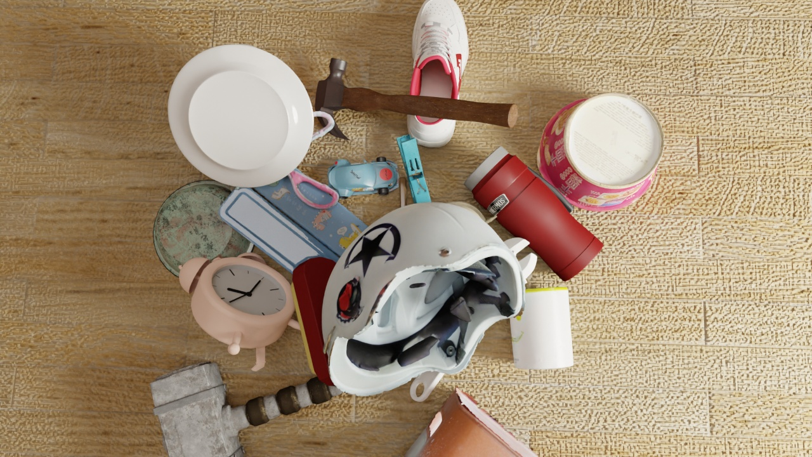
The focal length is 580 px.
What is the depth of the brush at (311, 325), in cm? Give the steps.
Opposite edges: (322, 257), (319, 380)
True size parallel to the image plane: about 16.6 cm
Apparent size = sqrt((322 - 319)^2 + (380 - 257)^2) = 123 px
Distance = focal length * true size / apparent size = 580 * 16.6 / 123 = 78.3 cm
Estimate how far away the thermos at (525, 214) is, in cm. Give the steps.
Opposite edges: (481, 163), (589, 263)
True size parallel to the image plane: about 21.0 cm
Apparent size = sqrt((589 - 481)^2 + (263 - 163)^2) = 147 px
Distance = focal length * true size / apparent size = 580 * 21.0 / 147 = 82.9 cm
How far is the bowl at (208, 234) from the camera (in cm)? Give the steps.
Opposite edges: (164, 266), (246, 238)
True size parallel to the image plane: about 12.8 cm
Apparent size = sqrt((246 - 164)^2 + (266 - 238)^2) = 87 px
Distance = focal length * true size / apparent size = 580 * 12.8 / 87 = 85.3 cm
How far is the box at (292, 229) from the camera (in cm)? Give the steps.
Opposite edges: (241, 188), (335, 261)
True size parallel to the image plane: about 17.1 cm
Apparent size = sqrt((335 - 241)^2 + (261 - 188)^2) = 119 px
Distance = focal length * true size / apparent size = 580 * 17.1 / 119 = 83.3 cm
